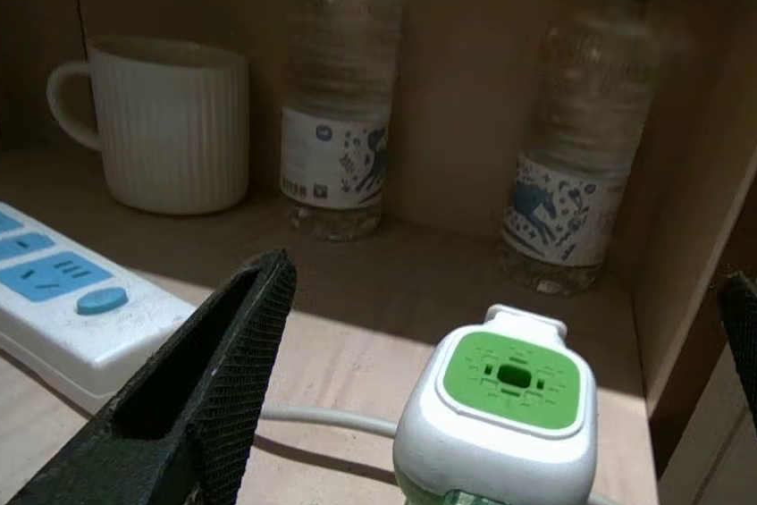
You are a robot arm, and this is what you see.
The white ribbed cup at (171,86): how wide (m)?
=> about 0.114 metres
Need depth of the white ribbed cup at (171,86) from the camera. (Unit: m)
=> about 0.334 metres
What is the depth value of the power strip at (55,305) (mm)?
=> about 228 millimetres
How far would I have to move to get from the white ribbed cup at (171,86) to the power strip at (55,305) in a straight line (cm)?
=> about 16.5 centimetres
